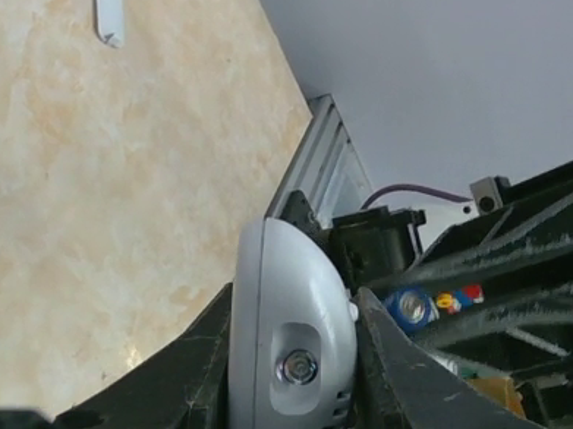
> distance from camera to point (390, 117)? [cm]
Roughly 86.5 centimetres.
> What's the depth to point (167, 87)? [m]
Roughly 0.541 metres.
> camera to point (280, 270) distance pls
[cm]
Roughly 9.4 centimetres.
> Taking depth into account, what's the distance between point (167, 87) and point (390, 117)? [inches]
Roughly 16.0 inches.
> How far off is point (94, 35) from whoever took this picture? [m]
Roughly 0.471 metres.
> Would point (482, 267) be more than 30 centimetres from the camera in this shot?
No.
